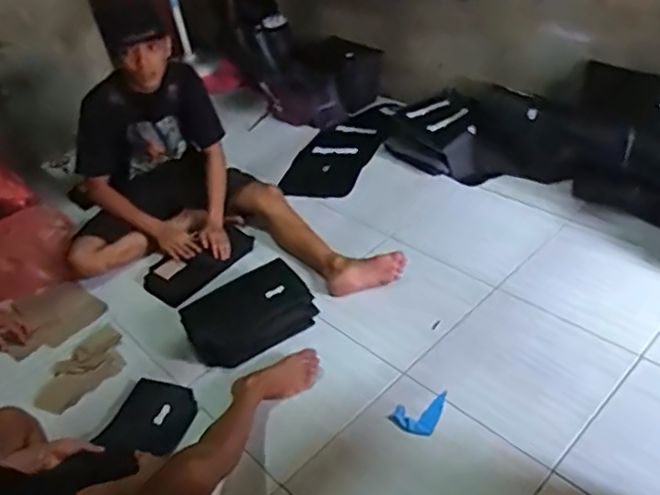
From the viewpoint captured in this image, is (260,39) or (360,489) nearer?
(360,489)

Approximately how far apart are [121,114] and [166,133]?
0.14m

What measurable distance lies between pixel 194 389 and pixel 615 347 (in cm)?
101.7

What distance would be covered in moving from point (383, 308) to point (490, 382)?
0.35 m

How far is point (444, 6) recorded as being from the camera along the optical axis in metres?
1.99

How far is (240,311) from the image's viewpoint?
152.1cm

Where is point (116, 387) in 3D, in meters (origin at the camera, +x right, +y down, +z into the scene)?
(-0.546, 0.357, 1.490)

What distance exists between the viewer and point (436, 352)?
1.45 metres

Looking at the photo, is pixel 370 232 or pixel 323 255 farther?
pixel 370 232

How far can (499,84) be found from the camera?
205.0 centimetres

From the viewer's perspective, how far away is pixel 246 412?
1220 mm

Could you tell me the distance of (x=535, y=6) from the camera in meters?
1.82

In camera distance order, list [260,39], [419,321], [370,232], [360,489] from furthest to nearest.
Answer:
[260,39]
[370,232]
[419,321]
[360,489]

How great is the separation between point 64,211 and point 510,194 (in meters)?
1.51

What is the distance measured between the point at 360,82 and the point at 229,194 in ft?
2.50

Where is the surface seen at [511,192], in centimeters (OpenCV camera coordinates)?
(58.7, -17.9, 188.4)

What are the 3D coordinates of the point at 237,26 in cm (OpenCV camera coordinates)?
(-40.3, -95.8, 252.2)

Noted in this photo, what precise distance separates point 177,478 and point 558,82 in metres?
1.68

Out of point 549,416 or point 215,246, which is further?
point 215,246

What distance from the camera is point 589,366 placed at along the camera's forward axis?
4.441 ft

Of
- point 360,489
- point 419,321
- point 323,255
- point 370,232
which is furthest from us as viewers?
point 370,232

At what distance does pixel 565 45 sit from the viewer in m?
1.86

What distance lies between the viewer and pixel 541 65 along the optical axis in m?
1.94
